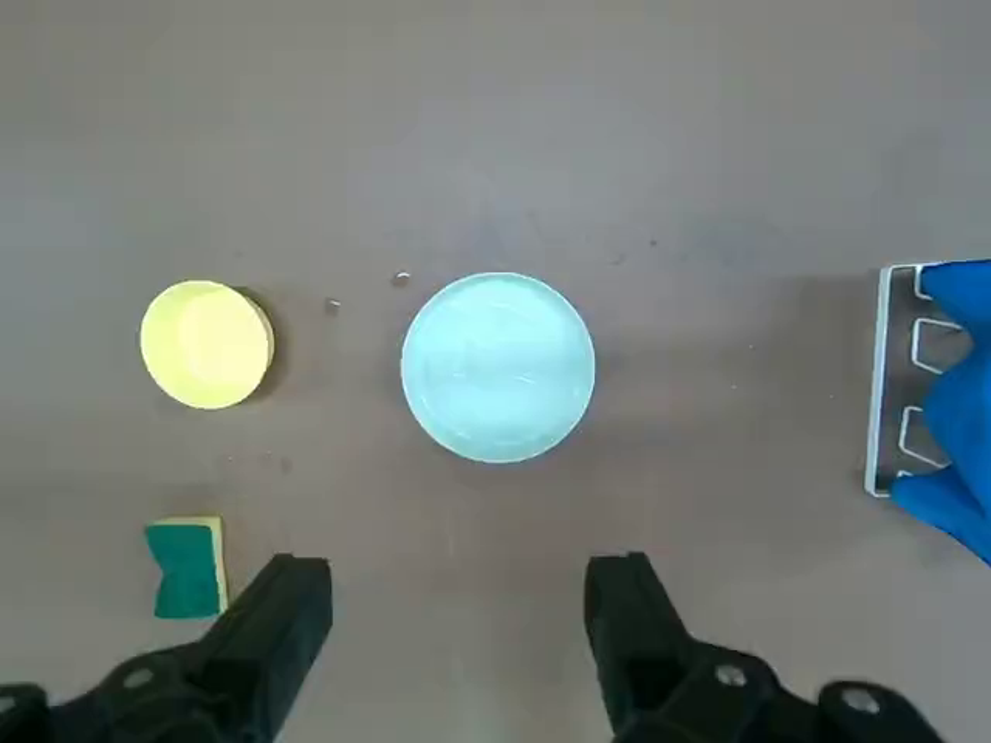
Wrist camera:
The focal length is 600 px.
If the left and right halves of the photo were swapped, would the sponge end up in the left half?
no
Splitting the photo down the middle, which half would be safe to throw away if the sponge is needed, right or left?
right
